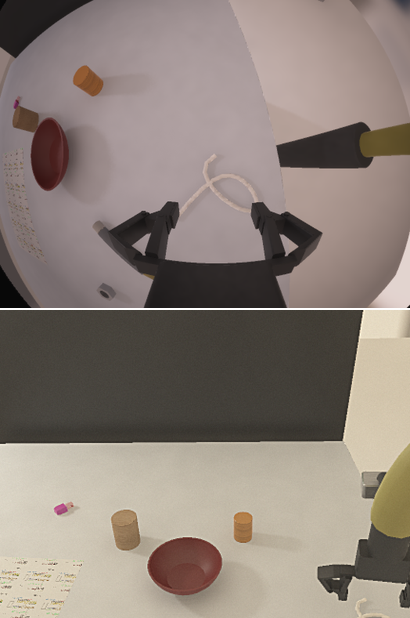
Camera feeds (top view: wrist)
**In the image from the wrist camera, what shift lines the gripper up on the bowl? A rough figure will do.**
30 centimetres left, then 3 centimetres up

**Starting from the current fingertip position, how should the arm move in the gripper frame to reach the cylinder at (88, 81)? A rough figure will do.**
18 centimetres left, then 14 centimetres up, then 5 centimetres forward

**From the fingertips, how far forward (along the gripper axis) is the bowl? A rough figure will do.**
4 centimetres

